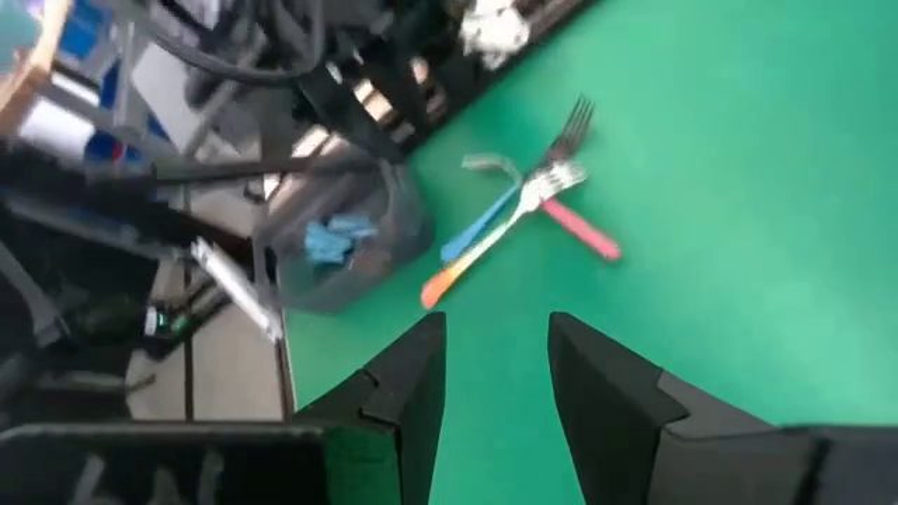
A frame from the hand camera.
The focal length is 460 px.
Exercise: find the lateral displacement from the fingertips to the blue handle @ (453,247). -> Left by 1.2 centimeters
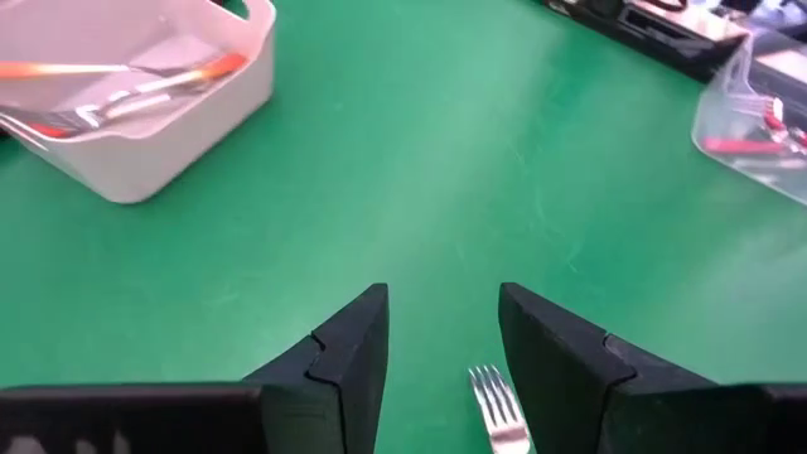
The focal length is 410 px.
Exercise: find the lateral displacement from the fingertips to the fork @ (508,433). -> Right by 5.6 centimeters
